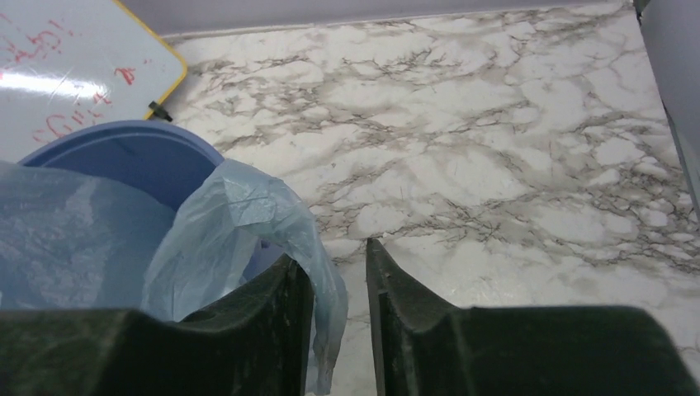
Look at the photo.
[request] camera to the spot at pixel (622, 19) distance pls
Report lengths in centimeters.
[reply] 55.1 cm.
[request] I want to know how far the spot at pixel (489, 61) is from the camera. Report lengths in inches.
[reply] 22.1 in.
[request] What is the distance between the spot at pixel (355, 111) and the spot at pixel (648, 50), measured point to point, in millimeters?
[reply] 453 mm.
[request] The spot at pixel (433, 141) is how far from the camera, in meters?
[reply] 0.524 m.
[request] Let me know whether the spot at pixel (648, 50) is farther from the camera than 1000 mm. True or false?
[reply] False.
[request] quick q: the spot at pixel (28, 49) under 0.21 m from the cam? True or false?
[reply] False.
